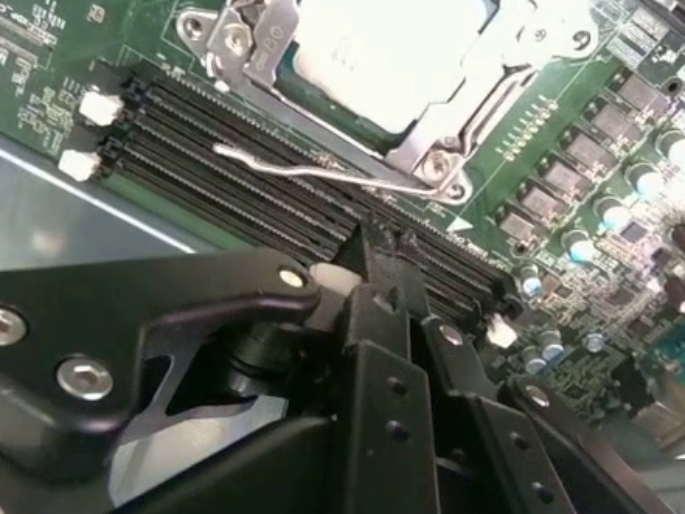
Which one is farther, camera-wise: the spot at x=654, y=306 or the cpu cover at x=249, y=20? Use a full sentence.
Depth comparison of the spot at x=654, y=306 and the cpu cover at x=249, y=20: the farther is the spot at x=654, y=306.
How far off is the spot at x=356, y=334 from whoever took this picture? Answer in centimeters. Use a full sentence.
The spot at x=356, y=334 has a depth from the camera of 10.5 centimeters.
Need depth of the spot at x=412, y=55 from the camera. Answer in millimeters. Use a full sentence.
The spot at x=412, y=55 sits 173 millimeters from the camera.
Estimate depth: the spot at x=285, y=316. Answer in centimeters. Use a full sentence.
The spot at x=285, y=316 has a depth from the camera of 10.5 centimeters.
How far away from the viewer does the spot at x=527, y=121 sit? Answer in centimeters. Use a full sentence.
The camera is separated from the spot at x=527, y=121 by 18.8 centimeters.
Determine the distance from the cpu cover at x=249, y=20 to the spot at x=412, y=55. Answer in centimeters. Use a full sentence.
From the cpu cover at x=249, y=20 to the spot at x=412, y=55 it is 4.6 centimeters.
